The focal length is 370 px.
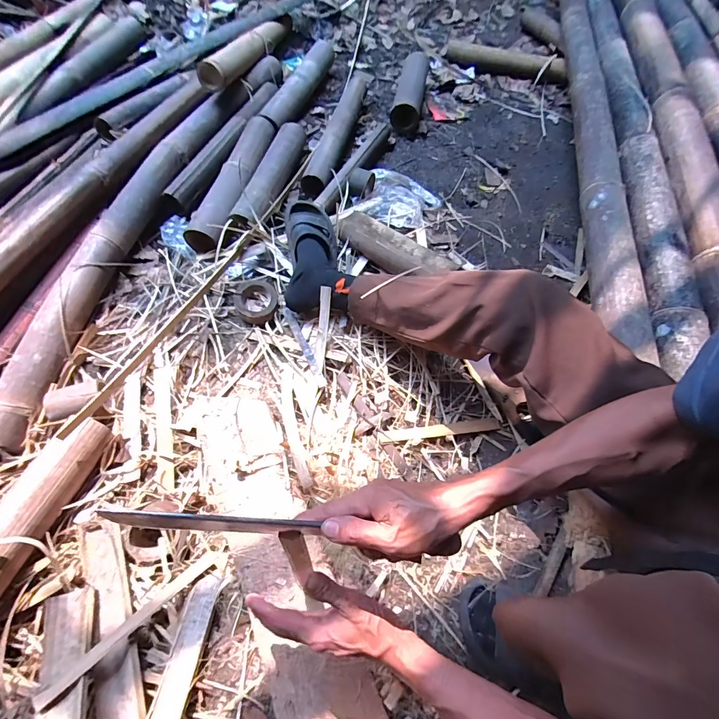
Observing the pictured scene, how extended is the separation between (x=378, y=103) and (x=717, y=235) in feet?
3.33

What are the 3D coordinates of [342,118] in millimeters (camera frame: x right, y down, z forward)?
(-47, -684, 1044)

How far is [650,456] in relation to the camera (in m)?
0.33

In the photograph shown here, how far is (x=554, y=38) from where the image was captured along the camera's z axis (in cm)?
136.7

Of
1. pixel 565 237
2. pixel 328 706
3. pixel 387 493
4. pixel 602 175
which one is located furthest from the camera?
pixel 565 237

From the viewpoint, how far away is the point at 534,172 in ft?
3.40

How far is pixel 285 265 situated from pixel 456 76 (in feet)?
3.42

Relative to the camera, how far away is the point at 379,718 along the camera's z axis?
1.531 feet

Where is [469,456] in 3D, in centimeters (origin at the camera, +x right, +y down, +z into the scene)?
(20.0, 17.8, 66.7)

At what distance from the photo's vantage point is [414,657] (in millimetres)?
357

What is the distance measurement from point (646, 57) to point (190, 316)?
144.0 cm

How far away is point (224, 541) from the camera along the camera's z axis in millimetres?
566

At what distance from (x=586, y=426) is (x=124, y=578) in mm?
634

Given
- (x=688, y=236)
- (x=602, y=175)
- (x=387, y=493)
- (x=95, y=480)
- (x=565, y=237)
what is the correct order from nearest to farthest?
(x=387, y=493)
(x=95, y=480)
(x=688, y=236)
(x=602, y=175)
(x=565, y=237)

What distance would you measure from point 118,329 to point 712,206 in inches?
49.06

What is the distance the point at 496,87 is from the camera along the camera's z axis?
4.317ft

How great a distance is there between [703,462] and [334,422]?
1.594 feet

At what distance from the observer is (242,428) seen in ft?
2.02

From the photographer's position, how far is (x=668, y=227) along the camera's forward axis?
72.3 centimetres

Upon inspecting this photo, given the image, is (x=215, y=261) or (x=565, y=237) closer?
(x=215, y=261)

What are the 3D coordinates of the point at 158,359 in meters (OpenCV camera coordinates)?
(-0.388, 0.001, 0.720)

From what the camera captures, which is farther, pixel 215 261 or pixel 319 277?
pixel 215 261

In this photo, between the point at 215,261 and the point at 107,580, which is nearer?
the point at 107,580
